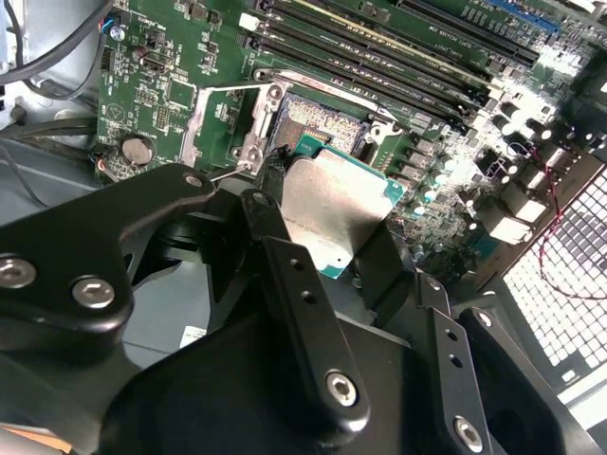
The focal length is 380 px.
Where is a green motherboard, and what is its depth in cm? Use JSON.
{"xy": [418, 73], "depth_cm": 22.6}
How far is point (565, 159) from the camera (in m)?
0.243
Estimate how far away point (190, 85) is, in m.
0.238
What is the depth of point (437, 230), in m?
0.298
